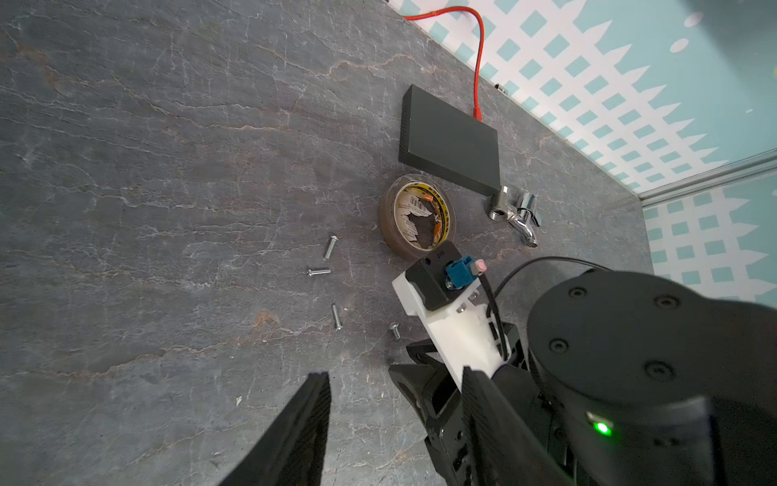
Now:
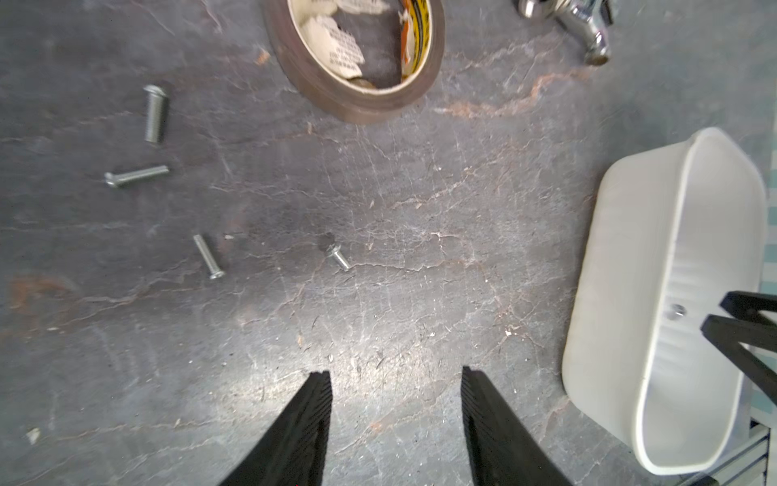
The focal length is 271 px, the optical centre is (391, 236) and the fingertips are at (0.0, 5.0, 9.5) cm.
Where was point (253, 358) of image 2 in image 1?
[343, 383]
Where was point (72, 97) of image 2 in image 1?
[302, 236]
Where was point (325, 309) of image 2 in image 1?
[383, 361]
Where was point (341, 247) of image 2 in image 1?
[397, 325]
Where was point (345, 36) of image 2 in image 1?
[411, 223]
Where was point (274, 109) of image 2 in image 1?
[375, 250]
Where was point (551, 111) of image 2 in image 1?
[508, 267]
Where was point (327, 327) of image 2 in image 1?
[383, 373]
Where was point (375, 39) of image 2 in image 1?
[422, 224]
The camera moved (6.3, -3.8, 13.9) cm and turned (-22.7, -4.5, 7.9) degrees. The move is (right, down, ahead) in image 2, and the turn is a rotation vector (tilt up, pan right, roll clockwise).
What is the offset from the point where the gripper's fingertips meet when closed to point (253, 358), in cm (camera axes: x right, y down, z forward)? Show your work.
Match in image 1: (343, 383)
Lens distortion: small
Without the rotation = (343, 383) rotated by (22.7, 4.5, -7.9) degrees = (380, 266)
Parallax in x = 380 − 253 = 127 px
Pixels from centre = 380 − 391 = -11 px
Depth = (focal length × move right − pixels from centre × move ahead) ÷ parallax = (271 × 6.3 − (-11) × 13.9) ÷ 127 = (1707.3 − (-152.9)) ÷ 127 = 1860.2 ÷ 127 = 14.6 cm
Right of the camera ≈ -7.5 cm
Down from the camera ≈ 6.2 cm
From the fingertips = (right, down, depth) − fingertips = (-7.5, 6.2, 14.6) − (0.0, 5.0, 9.5) = (-7.5, 1.2, 5.1) cm
Is that point where the fingertips would close? no
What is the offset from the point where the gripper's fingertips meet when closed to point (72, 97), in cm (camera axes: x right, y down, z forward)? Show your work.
Match in image 1: (302, 236)
Lens distortion: small
Without the rotation = (302, 236) rotated by (22.7, 4.5, -7.9) degrees = (313, 136)
Parallax in x = 313 − 72 = 241 px
Pixels from centre = 313 − 391 = -78 px
Depth = (focal length × move right − pixels from centre × move ahead) ÷ parallax = (271 × 6.3 − (-78) × 13.9) ÷ 241 = (1707.3 − (-1084.2)) ÷ 241 = 2791.5 ÷ 241 = 11.6 cm
Right of the camera ≈ -13.7 cm
Down from the camera ≈ -5.6 cm
From the fingertips = (right, down, depth) − fingertips = (-13.7, -5.6, 11.6) − (0.0, 5.0, 9.5) = (-13.7, -10.6, 2.1) cm
Is that point where the fingertips would close? no
